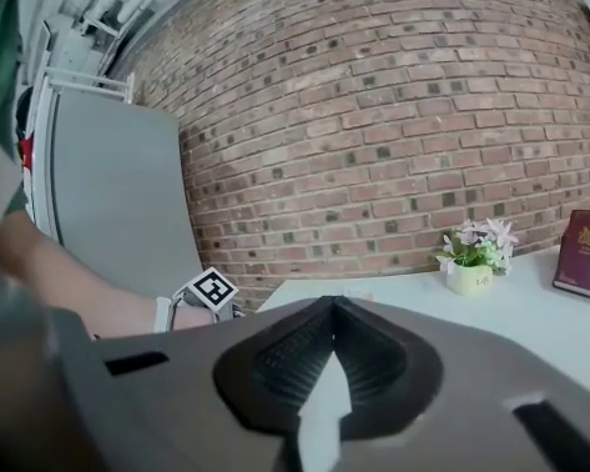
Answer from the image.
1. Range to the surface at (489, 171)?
35.7 cm
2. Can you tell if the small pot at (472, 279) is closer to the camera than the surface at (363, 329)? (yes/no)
no
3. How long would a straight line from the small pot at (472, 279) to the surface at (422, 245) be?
19.7 cm
